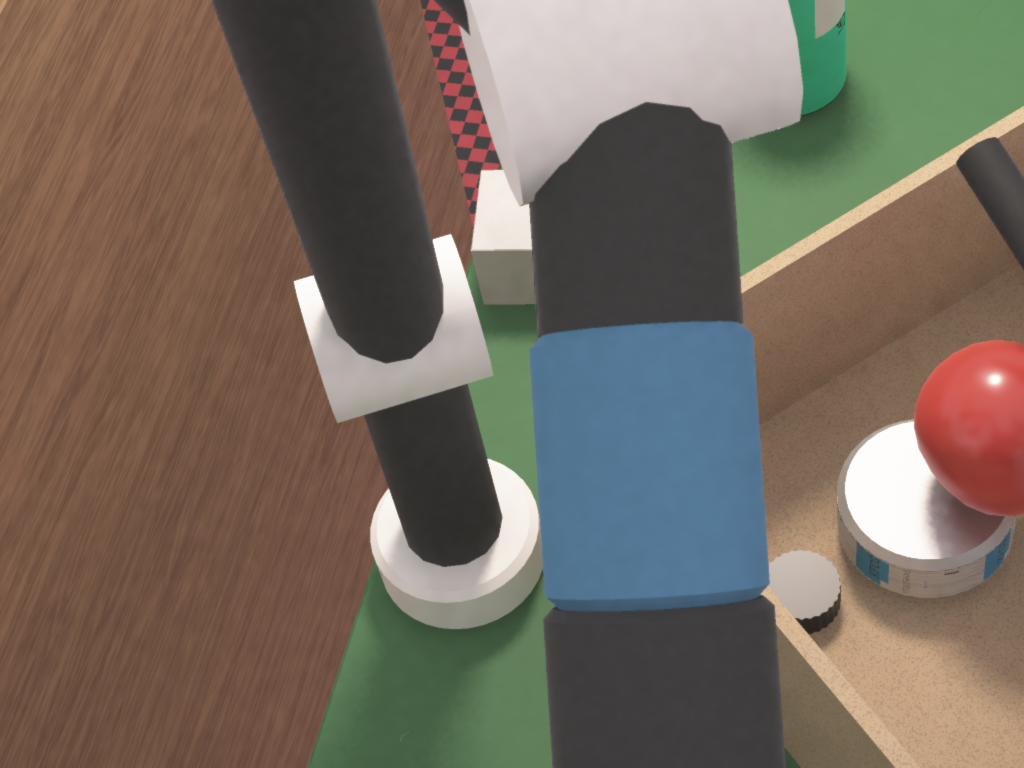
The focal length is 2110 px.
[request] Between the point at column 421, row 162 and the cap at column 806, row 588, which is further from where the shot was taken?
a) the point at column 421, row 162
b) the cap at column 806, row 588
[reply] a
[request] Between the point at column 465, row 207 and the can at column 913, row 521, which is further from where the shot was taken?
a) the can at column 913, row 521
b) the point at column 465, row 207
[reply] b
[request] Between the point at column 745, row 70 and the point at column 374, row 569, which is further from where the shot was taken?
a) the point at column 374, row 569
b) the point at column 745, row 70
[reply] a
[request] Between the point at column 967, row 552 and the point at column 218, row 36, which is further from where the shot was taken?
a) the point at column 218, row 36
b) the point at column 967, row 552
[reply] a
